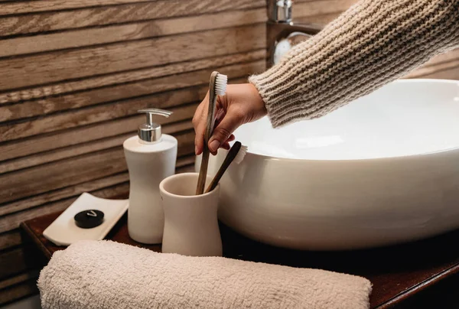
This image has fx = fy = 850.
Q1. Estimate the physical length of the soap dispenser at column 148, row 177 from the picture. (in cm) Answer in JSON.
A1. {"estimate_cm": 18.2}

Q2. how long the white ceramic cup at column 190, row 217 is (cm)? Answer in JSON.
A2. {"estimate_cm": 10.8}

Q3. Looking at the white ceramic cup at column 190, row 217, how wide is it (cm)? Answer in JSON.
A3. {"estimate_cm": 6.9}

Q4. What's the end-to-end length of the white tray at column 76, row 233 (cm)? Answer in JSON.
A4. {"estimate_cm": 12.9}

